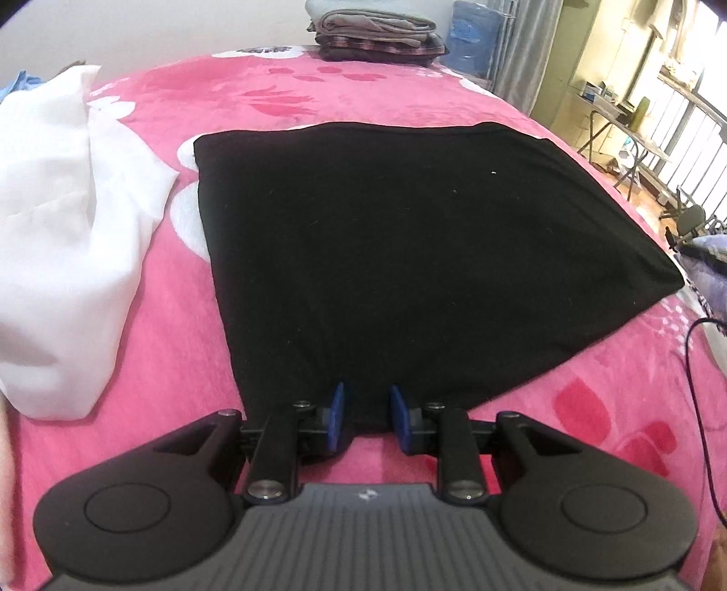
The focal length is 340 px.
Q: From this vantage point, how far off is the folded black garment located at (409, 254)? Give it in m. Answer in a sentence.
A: Relative to the camera, the folded black garment located at (409, 254) sits at a depth of 0.215m.
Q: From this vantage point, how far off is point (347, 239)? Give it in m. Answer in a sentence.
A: Relative to the camera, point (347, 239) sits at a depth of 0.213m.
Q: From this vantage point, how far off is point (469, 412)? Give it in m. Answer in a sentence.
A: Relative to the camera, point (469, 412) sits at a depth of 0.165m.
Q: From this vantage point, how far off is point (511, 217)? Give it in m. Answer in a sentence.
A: Relative to the camera, point (511, 217) sits at a depth of 0.261m.
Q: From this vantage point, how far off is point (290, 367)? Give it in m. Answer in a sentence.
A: Relative to the camera, point (290, 367) sits at a depth of 0.157m.
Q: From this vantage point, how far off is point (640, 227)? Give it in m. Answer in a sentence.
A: Relative to the camera, point (640, 227) sits at a depth of 0.327m.
